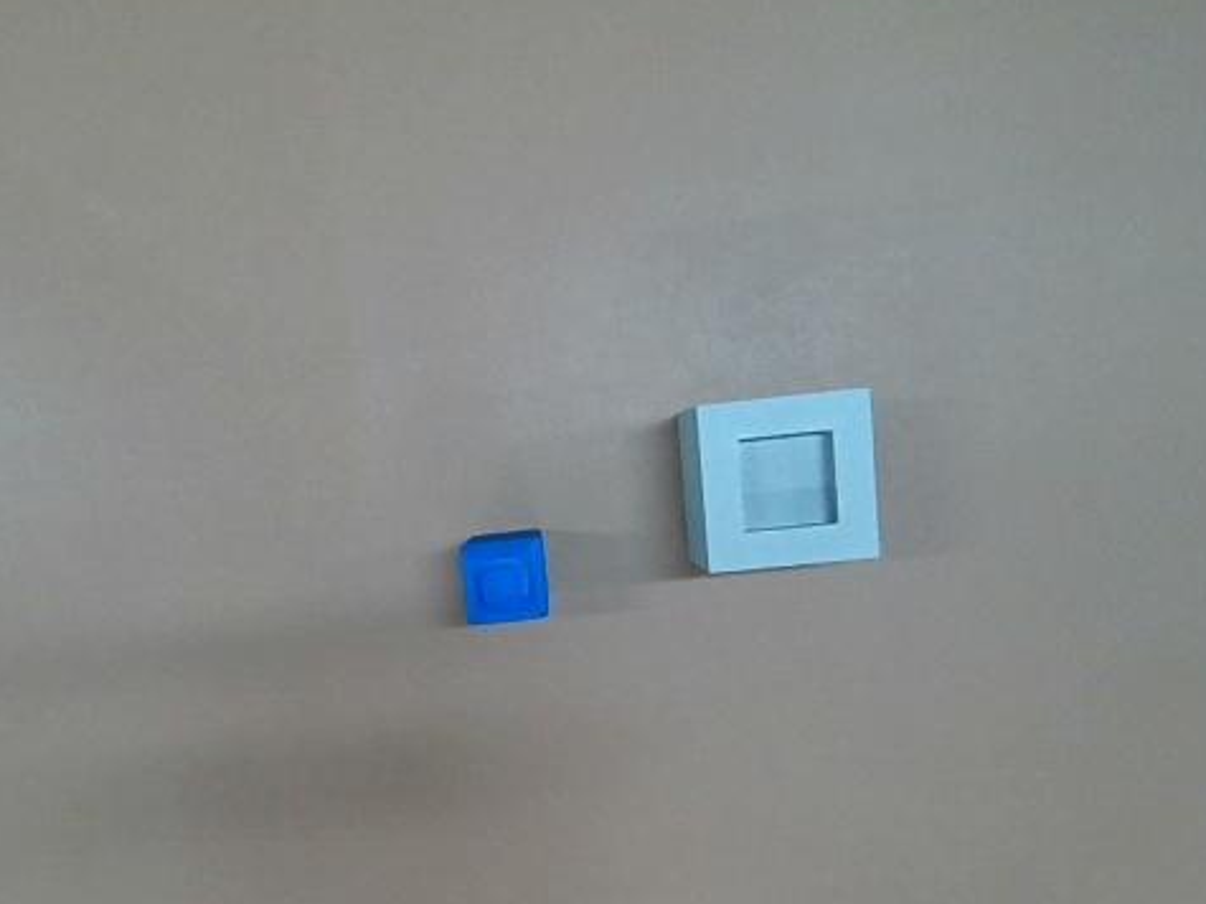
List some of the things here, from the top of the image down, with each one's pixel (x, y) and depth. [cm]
1. light blue square block: [785, 481]; 53.2 cm
2. blue cube: [503, 575]; 53.6 cm

